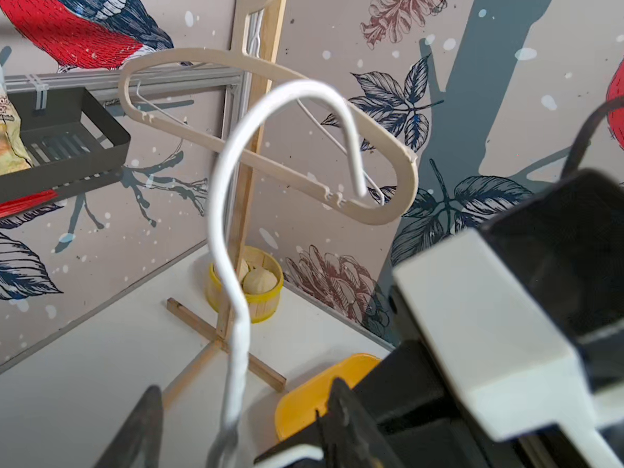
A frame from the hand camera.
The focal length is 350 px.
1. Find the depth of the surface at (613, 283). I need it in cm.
7.4
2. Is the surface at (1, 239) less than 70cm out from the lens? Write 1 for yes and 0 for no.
1
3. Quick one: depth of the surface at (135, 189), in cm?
68.7
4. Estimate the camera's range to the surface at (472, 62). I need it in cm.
60.7
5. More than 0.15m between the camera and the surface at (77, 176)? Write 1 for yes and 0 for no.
1
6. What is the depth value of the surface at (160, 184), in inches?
29.4
